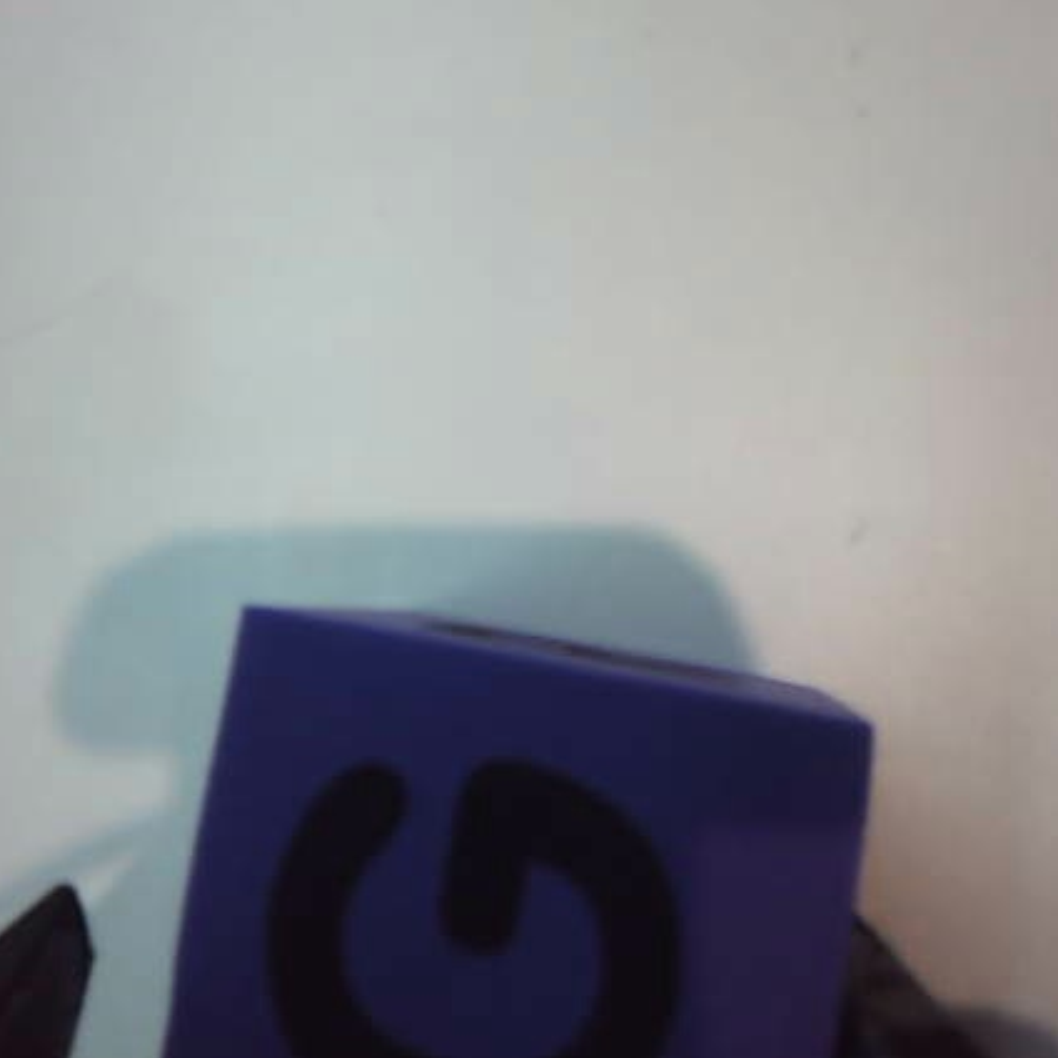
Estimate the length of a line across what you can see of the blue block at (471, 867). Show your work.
True size ≈ 4.9 cm
Endpoints: (199, 832), (850, 918)
Size in pixels = √((850 − 199)² + (918 − 832)²) = 657 px
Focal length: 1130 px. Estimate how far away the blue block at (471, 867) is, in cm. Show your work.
Distance from the camera = focal length × true size ÷ size in pixels = 1130 × 4.9 ÷ 657 = 8.4 cm
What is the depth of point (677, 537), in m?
0.14
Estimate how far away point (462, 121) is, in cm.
14.7
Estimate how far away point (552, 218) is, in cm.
14.4
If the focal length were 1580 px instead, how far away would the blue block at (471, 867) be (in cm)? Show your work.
Distance from the camera = focal length × true size ÷ size in pixels = 1580 × 4.9 ÷ 657 = 11.8 cm
